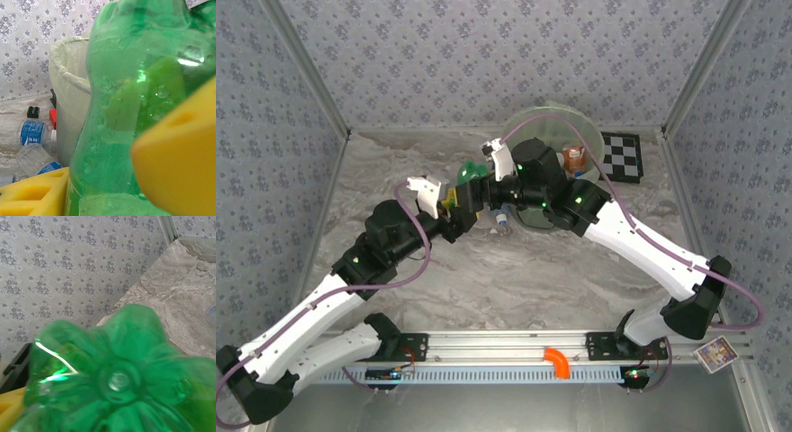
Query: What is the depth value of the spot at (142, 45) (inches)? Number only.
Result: 2.6
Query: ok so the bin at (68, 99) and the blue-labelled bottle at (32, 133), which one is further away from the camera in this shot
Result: blue-labelled bottle
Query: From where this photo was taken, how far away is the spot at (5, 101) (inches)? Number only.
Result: 23.6
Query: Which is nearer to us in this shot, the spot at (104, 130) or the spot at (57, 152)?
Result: spot at (104, 130)
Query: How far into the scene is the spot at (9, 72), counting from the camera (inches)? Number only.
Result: 22.8
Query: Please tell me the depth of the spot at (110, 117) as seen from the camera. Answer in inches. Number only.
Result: 2.4
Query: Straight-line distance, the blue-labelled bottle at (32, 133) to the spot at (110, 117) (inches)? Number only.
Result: 16.9
